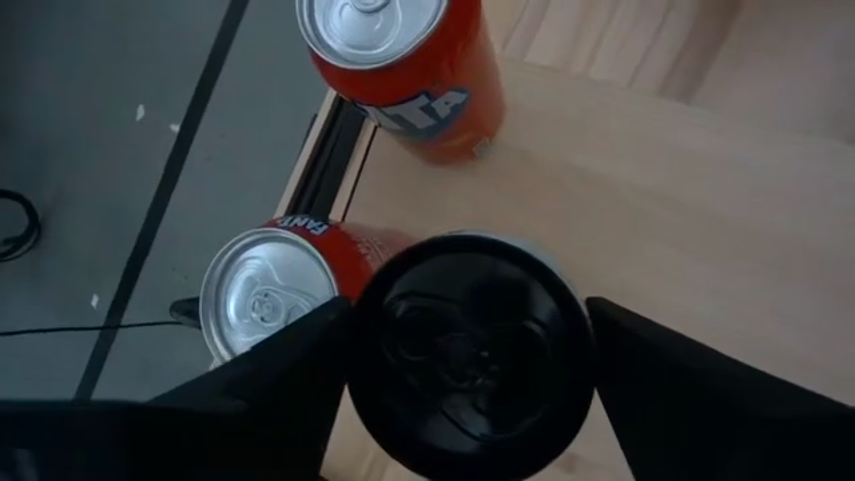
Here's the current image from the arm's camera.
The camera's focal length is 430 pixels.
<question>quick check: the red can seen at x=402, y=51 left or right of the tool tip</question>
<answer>left</answer>
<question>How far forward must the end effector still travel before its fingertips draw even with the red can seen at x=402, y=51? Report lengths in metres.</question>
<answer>About 0.052m, forward only.</answer>
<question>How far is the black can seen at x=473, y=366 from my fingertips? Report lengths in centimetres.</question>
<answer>Estimated at 1.9cm.</answer>
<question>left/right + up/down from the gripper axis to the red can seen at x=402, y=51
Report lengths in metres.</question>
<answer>You'd move 0.019m to the left and 0.066m up.</answer>
